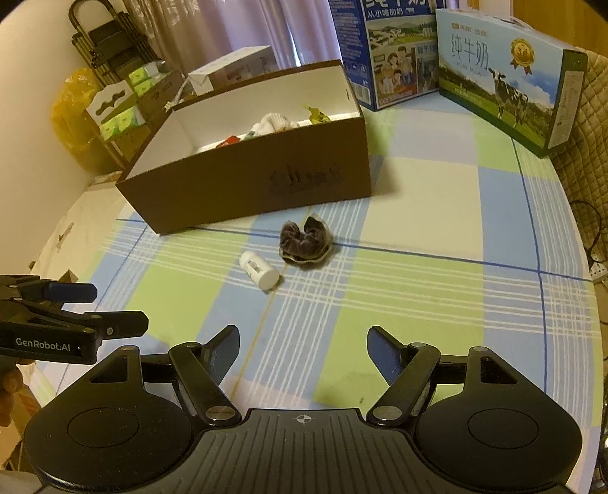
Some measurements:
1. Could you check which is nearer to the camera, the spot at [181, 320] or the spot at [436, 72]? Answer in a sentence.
The spot at [181, 320] is closest.
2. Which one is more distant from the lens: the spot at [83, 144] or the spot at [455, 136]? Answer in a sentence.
The spot at [83, 144] is deeper.
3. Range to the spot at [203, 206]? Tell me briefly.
Approximately 36.7 centimeters.
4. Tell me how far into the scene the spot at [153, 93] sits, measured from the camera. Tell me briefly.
Maybe 97.5 centimeters.
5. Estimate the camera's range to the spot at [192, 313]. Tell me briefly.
Depth: 31.8 centimeters.
